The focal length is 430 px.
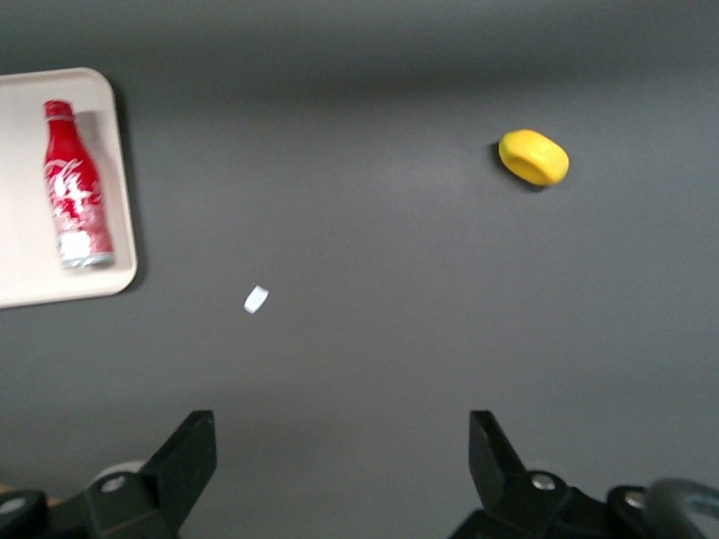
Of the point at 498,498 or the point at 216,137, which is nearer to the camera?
the point at 498,498

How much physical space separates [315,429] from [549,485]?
480mm

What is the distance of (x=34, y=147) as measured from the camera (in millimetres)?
517

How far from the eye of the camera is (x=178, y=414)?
1.740 ft

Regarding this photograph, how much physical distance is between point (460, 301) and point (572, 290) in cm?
14.4

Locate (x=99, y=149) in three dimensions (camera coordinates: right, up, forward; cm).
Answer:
(-32.1, 14.6, 51.9)

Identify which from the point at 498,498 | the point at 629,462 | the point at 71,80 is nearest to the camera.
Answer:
the point at 498,498

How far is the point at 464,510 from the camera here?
1.797 feet

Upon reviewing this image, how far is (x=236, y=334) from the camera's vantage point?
530mm

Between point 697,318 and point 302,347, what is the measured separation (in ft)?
1.66

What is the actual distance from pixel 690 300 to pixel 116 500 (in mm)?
658

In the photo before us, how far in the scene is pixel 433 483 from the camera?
54.5 cm

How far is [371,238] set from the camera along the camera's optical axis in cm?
53.2

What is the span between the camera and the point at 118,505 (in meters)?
0.09

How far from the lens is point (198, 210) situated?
1.721 ft

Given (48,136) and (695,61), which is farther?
(695,61)

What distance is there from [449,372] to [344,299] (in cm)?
16.1

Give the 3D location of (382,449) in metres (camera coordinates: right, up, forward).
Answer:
(0.022, -0.225, 0.541)

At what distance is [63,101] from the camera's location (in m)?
0.49

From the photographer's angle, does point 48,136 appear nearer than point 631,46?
Yes

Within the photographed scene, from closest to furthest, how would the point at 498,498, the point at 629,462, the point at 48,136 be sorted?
the point at 498,498 → the point at 48,136 → the point at 629,462

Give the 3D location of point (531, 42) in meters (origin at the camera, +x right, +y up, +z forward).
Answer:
(0.208, 0.284, 0.533)

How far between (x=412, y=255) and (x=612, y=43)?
36.7cm
